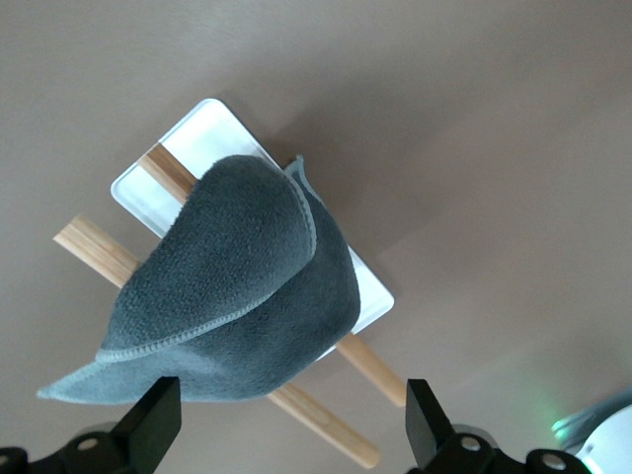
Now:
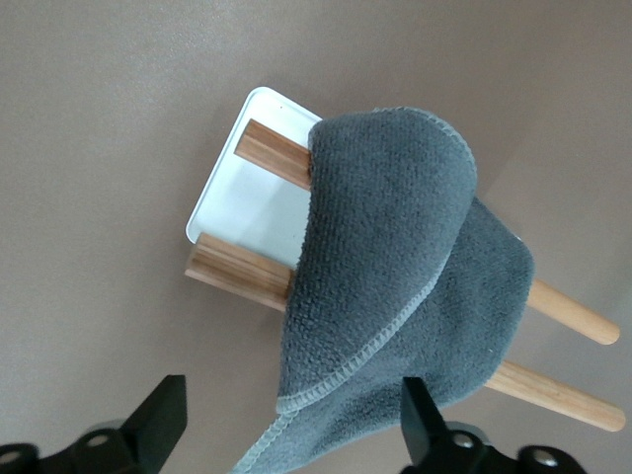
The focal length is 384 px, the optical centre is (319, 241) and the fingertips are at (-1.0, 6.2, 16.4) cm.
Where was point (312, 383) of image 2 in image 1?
[120, 348]
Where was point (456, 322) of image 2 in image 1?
[252, 346]
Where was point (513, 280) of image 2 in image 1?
[320, 333]
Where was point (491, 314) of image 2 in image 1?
[286, 350]
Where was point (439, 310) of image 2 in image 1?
[243, 333]
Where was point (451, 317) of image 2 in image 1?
[250, 341]
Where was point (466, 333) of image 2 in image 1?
[257, 356]
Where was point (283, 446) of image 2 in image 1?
[95, 384]
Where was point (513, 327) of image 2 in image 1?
[300, 365]
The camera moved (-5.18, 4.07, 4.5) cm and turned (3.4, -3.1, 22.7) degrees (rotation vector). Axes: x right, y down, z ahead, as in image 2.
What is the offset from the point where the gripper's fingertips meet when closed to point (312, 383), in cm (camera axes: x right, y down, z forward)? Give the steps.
In image 1: (120, 348)
Lens distortion: small
With the camera's turn undone = (120, 348) rotated by (-3.4, 3.1, -22.7) degrees = (201, 435)
Parallax in x = 201 − 312 = -111 px
Pixels from centre = 201 − 319 = -118 px
Depth = (focal length × move right − pixels from centre × move ahead) ÷ parallax = (384 × (-5.18) − (-118) × 4.5) ÷ (-111) = (-1989.12 − (-531)) ÷ (-111) = -1458.12 ÷ (-111) = 13.1 cm
Right of the camera = (x − centre x) × depth ÷ focal length = (312 − 319) × 13.1 ÷ 384 = -0.2 cm
Down from the camera = (y − centre y) × depth ÷ focal length = (383 − 241) × 13.1 ÷ 384 = 4.8 cm
From the fingertips = (right, down, depth) − fingertips = (-0.2, 4.8, 13.1) − (-1.0, 6.2, 16.4) = (0.8, -1.4, -3.3) cm
Would the fingertips close on that exact spot? maybe
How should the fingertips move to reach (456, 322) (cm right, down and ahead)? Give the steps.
In image 1: (252, 346)
Lens distortion: small
With the camera's turn undone = (252, 346) rotated by (-3.4, 3.1, -22.7) degrees = (322, 384)
Parallax in x = 322 − 456 = -134 px
Pixels from centre = 322 − 319 = 3 px
Depth = (focal length × move right − pixels from centre × move ahead) ÷ parallax = (384 × (-5.18) − 3 × 4.5) ÷ (-134) = (-1989.12 − 13.5) ÷ (-134) = -2002.62 ÷ (-134) = 14.9 cm
Right of the camera = (x − centre x) × depth ÷ focal length = (456 − 319) × 14.9 ÷ 384 = 5.3 cm
Down from the camera = (y − centre y) × depth ÷ focal length = (322 − 241) × 14.9 ÷ 384 = 3.1 cm
From the fingertips = (right, down, depth) − fingertips = (5.3, 3.1, 14.9) − (-1.0, 6.2, 16.4) = (6.3, -3.1, -1.5) cm
Would the fingertips close on that exact spot? no
